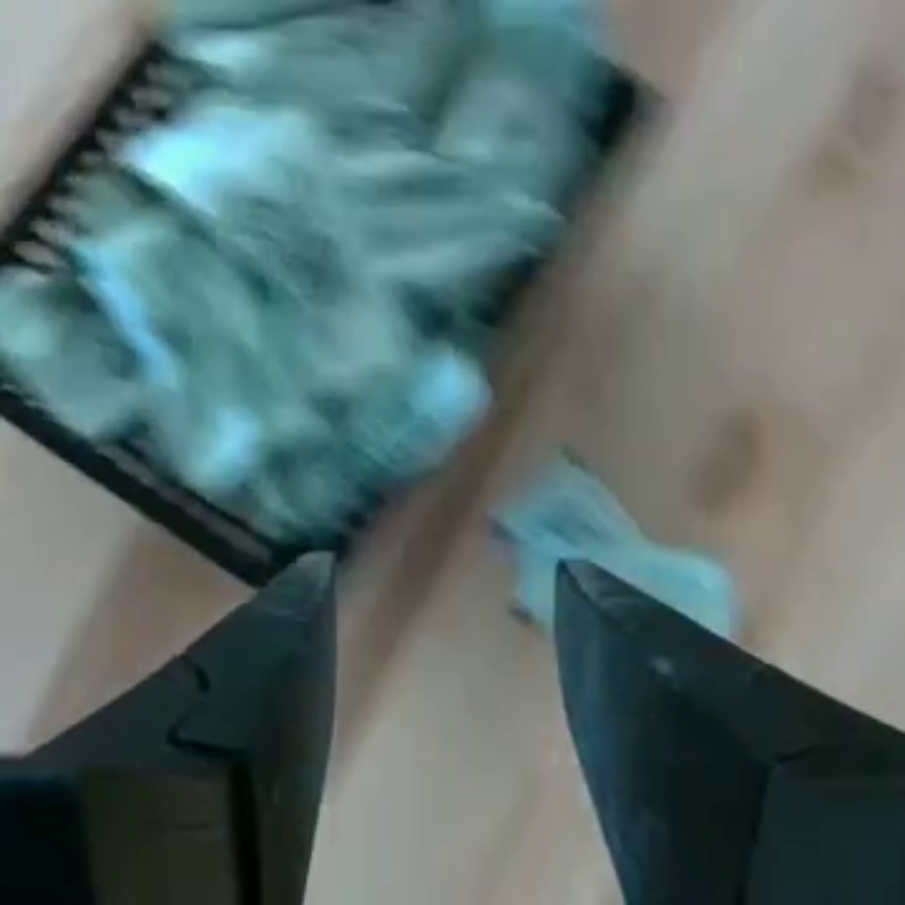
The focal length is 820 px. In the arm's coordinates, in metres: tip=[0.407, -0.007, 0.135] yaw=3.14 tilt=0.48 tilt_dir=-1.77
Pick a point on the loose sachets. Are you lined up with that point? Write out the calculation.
Loose sachets: pixel (617, 544)
Spot straight below the gripper: (374, 580)
Gap right in the picture: about 0.073 m
Gap up in the picture: about 0.010 m
Picture right, in the arm's axes = (cos(yaw), sin(yaw)) = (cos(3.14), sin(3.14)) = (-1.000, 0.002)
Picture up, in the arm's axes = (-sin(yaw), cos(yaw)) = (-0.002, -1.000)
Move = gap right * picture right + gap up * picture up = 0.073 * (-1.000, 0.002) + 0.010 * (-0.002, -1.000) = (-0.073, -0.010) m
Goal = tip + move = (0.407, -0.007) + (-0.073, -0.010) = (0.334, -0.017) m
Distance to move = sqrt((-0.073)^2 + (-0.010)^2) = 0.074 m
Lined up (within 0.02 m)? 0.074 >= 0.02, so no
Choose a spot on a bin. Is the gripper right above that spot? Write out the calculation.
Bin: pixel (290, 277)
Spot straight below the gripper: (374, 580)
Gap right in the picture: about -0.025 m
Gap up in the picture: about 0.067 m
Picture right, in the arm's axes = (cos(yaw), sin(yaw)) = (cos(3.14), sin(3.14)) = (-1.000, 0.002)
Picture up, in the arm's axes = (-sin(yaw), cos(yaw)) = (-0.002, -1.000)
Move = gap right * picture right + gap up * picture up = -0.025 * (-1.000, 0.002) + 0.067 * (-0.002, -1.000) = (0.025, -0.067) m
Goal = tip + move = (0.407, -0.007) + (0.025, -0.067) = (0.432, -0.074) m
Distance to move = sqrt(0.025^2 + (-0.067)^2) = 0.072 m
Lined up (within 0.02 m)? 0.072 >= 0.02, so no
